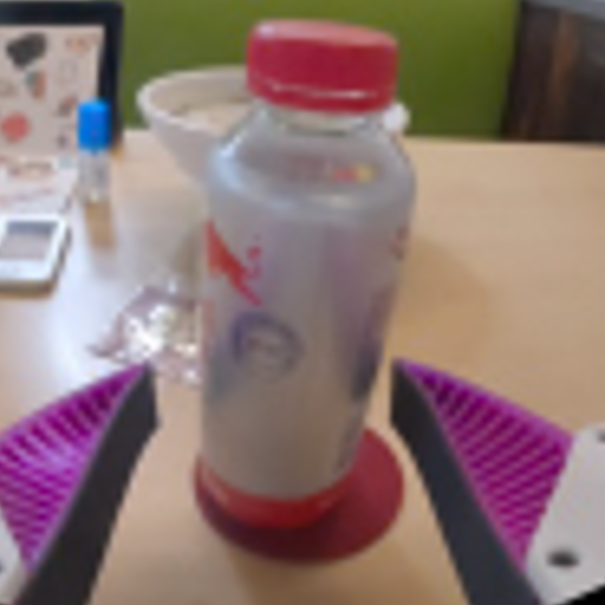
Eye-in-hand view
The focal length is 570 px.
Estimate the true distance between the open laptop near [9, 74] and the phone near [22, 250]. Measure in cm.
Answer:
~27.5 centimeters
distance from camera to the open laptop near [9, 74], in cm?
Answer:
~50.3 centimeters
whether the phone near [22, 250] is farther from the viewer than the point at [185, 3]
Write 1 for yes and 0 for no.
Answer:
0
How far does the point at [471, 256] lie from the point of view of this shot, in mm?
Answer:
~417 millimeters
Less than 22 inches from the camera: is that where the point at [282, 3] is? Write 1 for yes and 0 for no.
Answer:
0
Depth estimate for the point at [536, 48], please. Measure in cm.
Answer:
~114.2 centimeters
